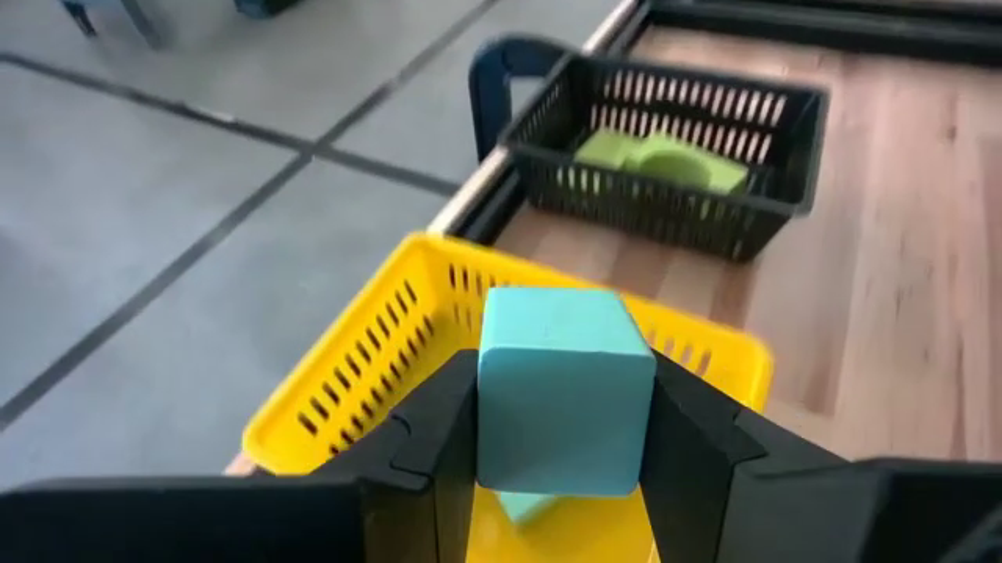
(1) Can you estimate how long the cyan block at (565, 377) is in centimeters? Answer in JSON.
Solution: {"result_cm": 4.1}
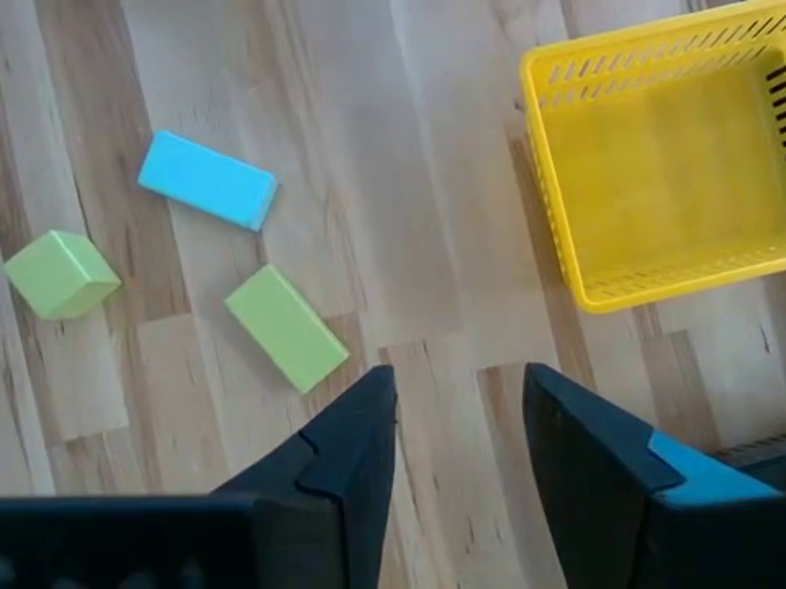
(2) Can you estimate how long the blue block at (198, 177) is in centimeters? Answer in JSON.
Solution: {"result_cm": 6.3}
